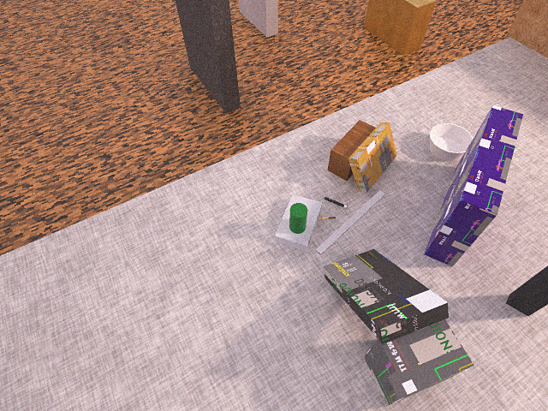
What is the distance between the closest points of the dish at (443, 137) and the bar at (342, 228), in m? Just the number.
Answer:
0.141
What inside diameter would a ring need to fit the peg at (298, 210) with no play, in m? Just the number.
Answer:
0.028
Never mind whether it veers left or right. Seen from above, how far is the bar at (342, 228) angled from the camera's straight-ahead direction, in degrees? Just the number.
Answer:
47
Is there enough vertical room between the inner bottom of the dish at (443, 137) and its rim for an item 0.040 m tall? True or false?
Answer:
false
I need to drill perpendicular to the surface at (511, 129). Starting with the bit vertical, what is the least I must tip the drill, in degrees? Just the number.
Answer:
0
